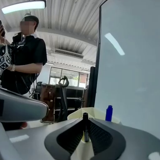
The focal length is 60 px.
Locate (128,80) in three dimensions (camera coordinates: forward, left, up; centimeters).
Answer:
(12.7, -11.6, 0.1)

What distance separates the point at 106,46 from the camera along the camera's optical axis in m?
0.223

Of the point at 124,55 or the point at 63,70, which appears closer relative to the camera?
the point at 124,55

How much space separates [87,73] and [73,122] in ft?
15.174

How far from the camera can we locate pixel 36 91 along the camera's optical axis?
2.325 metres

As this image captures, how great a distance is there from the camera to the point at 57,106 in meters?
1.361

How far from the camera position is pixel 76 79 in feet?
14.663

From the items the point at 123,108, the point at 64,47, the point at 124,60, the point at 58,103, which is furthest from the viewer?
the point at 64,47

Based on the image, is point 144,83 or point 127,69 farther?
point 127,69

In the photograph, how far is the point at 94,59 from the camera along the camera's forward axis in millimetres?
3718

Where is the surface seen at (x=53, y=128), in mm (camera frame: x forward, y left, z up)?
(60, 33, -56)

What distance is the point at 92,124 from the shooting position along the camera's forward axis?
0.078m

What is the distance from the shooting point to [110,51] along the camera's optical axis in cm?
19.8

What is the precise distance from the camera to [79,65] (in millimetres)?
4305

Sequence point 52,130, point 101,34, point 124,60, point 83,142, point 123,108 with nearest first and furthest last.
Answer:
point 52,130 → point 83,142 → point 123,108 → point 124,60 → point 101,34

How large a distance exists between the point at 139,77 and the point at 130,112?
0.270 feet

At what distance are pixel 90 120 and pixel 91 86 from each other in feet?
0.572

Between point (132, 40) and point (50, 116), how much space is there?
1695 mm

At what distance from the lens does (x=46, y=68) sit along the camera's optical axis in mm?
4187

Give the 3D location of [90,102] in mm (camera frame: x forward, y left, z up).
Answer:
(239, -42, -90)

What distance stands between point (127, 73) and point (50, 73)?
15.236 feet

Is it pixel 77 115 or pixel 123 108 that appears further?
pixel 77 115

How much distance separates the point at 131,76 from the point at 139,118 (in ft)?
0.321
